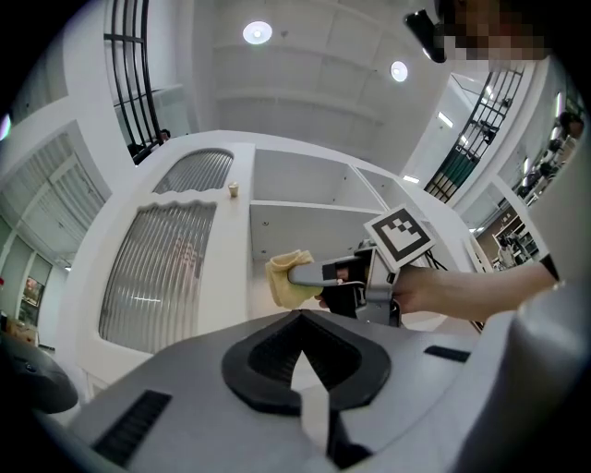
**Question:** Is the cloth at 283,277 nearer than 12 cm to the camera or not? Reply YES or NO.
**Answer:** NO.

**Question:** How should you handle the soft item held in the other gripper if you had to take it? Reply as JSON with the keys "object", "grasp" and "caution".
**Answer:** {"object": "yellow cloth", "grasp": "pinch a free, bunched part of the fabric between the jaws", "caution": "wait for the other gripper to let go before pulling, and keep clear of the person's hand"}

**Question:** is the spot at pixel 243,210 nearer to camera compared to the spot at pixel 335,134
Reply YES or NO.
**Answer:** YES.

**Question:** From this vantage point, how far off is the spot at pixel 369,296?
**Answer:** 13.0 cm.

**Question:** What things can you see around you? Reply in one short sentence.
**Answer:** I can see a white cabinet with ribbed glass panels and open shelves, a yellow cloth, a gripper with a black-and-white square marker, a person's arm, ceiling lights and black metal bars.

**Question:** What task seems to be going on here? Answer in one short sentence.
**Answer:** Someone seems to be wiping down a white cabinet with a cloth held in a hand-held gripper.

